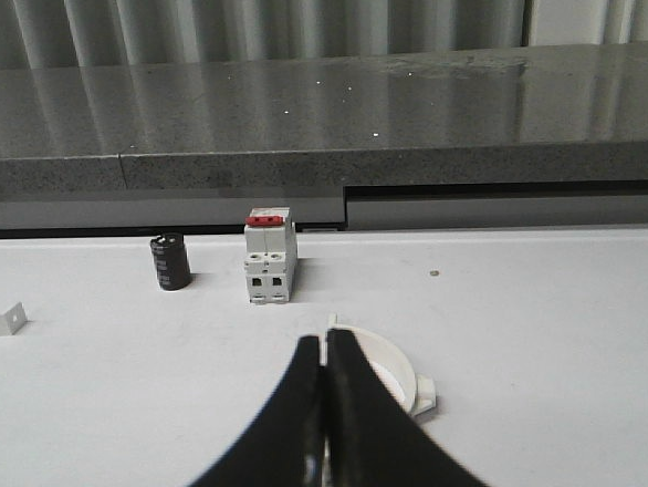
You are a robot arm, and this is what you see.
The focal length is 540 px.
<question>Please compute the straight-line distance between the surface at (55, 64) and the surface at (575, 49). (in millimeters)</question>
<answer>1014 millimeters</answer>
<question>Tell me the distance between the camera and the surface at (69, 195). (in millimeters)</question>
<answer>597 millimeters</answer>
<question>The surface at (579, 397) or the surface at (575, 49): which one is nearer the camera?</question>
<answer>The surface at (579, 397)</answer>
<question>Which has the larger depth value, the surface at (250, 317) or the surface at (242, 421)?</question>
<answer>The surface at (250, 317)</answer>
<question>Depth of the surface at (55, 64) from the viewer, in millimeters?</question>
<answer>1124 millimeters</answer>
